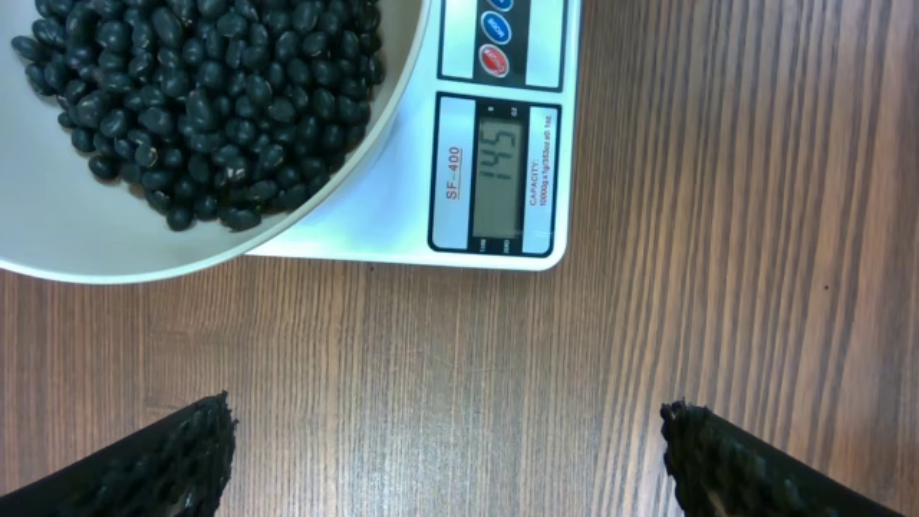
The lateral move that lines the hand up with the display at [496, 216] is sixteen millimetres to the right.
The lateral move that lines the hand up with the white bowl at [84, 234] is one hundred eighteen millimetres to the left.
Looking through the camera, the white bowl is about one hundred forty-six millimetres away.
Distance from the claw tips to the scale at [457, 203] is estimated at one hundred nineteen millimetres.
